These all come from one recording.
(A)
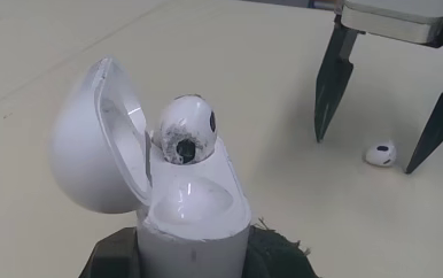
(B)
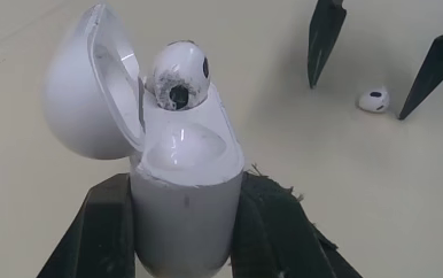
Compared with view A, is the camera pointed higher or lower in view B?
lower
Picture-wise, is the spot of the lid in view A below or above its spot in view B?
below
